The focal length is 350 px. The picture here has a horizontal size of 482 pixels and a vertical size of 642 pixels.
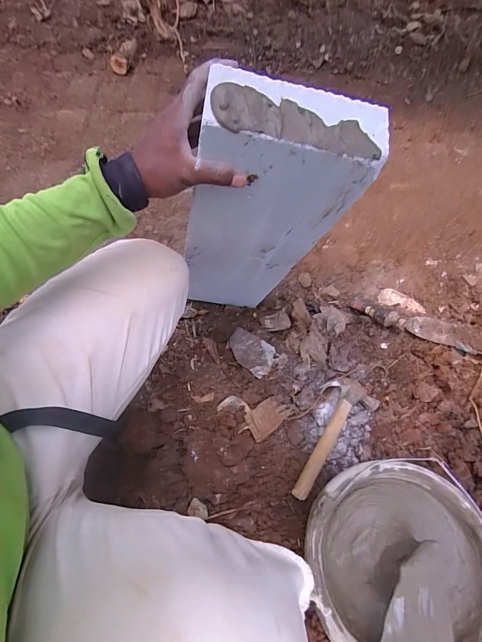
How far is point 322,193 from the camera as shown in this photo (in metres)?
0.42

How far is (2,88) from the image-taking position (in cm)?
127.9

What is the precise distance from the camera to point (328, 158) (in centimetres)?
36.5

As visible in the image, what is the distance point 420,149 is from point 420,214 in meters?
0.24

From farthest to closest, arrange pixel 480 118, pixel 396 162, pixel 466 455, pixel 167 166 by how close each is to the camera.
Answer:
1. pixel 480 118
2. pixel 396 162
3. pixel 466 455
4. pixel 167 166

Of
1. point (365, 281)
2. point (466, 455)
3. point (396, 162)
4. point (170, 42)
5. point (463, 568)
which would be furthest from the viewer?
point (170, 42)

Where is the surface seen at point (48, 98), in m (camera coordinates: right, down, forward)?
(-0.689, -0.796, 1.250)

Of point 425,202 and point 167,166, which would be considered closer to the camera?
point 167,166

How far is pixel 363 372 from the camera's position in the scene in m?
0.78

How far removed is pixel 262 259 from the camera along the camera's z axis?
2.053ft

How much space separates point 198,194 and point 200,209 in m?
0.04

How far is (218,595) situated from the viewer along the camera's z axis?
0.667ft

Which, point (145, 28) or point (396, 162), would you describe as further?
point (145, 28)

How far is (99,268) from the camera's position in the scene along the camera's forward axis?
472mm

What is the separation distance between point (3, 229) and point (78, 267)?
0.394 ft

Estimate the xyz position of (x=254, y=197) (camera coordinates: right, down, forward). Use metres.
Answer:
(0.017, -0.156, 0.442)

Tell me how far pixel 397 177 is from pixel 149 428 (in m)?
1.02

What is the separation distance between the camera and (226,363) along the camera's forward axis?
2.542 feet

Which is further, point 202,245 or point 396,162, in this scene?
point 396,162

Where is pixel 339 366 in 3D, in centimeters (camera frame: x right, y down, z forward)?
(21.1, 9.8, 75.2)

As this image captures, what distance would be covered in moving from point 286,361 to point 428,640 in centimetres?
46.1

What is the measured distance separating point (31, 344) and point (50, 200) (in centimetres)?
17.3

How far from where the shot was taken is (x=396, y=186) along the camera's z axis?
1.08 metres
